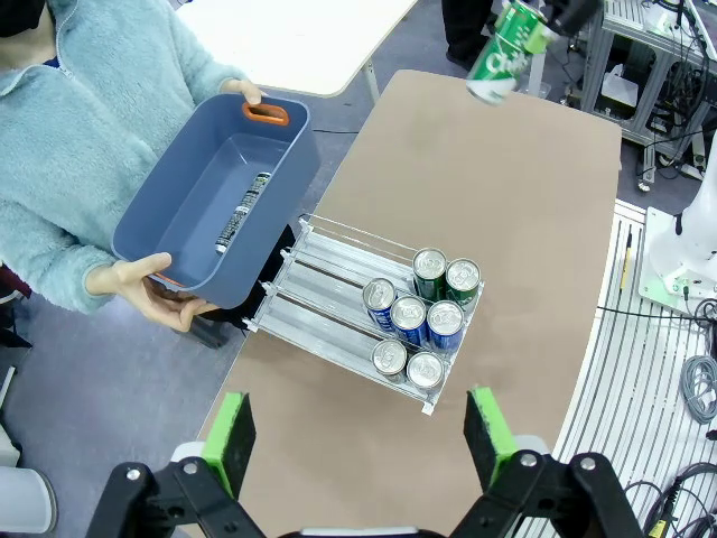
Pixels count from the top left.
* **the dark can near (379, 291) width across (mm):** 40
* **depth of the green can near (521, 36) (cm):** 36.5
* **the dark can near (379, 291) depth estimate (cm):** 59.4
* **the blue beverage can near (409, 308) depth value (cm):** 57.2
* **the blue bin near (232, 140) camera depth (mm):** 644
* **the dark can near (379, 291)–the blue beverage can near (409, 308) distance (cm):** 5.3
